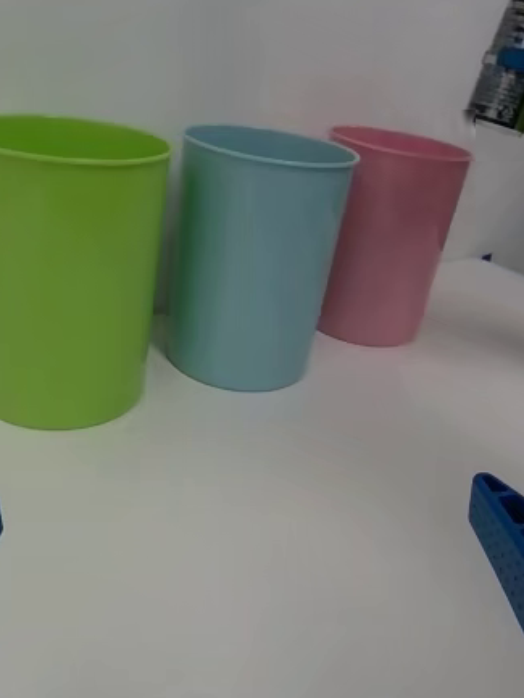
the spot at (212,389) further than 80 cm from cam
No

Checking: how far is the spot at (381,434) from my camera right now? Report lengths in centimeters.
Roughly 55.4 cm

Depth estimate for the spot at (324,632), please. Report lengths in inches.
Roughly 14.5 in

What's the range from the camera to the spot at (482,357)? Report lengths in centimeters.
Roughly 72.6 cm

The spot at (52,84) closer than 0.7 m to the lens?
Yes

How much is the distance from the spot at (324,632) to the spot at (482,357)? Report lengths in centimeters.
Roughly 44.4 cm

